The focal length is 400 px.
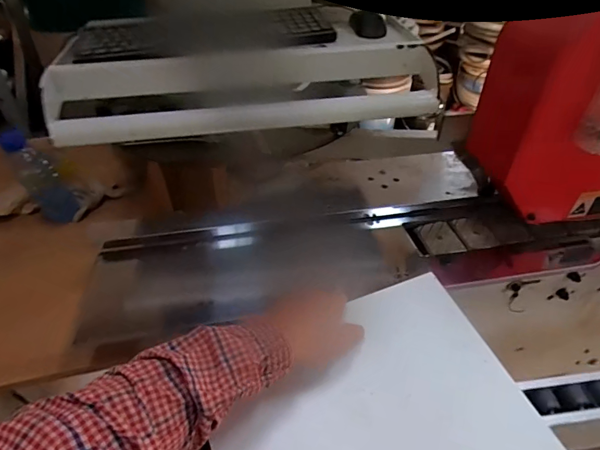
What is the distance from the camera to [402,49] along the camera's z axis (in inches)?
25.01

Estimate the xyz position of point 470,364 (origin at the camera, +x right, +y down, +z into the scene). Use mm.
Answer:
(193, 159, 457)

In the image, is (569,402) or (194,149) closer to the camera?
(569,402)

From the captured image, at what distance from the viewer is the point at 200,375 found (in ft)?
1.110

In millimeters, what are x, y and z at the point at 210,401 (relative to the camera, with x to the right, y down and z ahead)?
(-73, 144, 327)

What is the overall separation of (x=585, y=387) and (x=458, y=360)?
172 millimetres

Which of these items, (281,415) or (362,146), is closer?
(281,415)

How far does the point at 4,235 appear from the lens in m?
0.876

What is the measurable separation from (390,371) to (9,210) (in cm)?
84.0

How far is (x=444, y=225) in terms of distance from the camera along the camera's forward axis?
2.344 ft

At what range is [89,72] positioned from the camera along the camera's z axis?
620 millimetres

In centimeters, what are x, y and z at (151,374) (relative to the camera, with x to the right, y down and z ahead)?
(-12.2, 12.3, 32.8)

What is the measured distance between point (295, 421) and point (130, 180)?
0.689 meters

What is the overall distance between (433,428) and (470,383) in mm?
67

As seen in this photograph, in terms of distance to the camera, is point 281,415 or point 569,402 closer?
point 281,415

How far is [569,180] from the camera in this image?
24.18 inches

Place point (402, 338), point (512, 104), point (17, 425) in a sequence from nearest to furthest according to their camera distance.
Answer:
1. point (17, 425)
2. point (402, 338)
3. point (512, 104)

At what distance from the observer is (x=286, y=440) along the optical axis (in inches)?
16.39

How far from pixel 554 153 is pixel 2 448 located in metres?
0.694

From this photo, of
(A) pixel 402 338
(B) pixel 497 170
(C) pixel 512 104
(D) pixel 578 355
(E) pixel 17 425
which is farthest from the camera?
(D) pixel 578 355

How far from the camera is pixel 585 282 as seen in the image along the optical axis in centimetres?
75.5

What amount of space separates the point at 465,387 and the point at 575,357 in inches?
26.12

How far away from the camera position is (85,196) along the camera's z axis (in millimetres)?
836
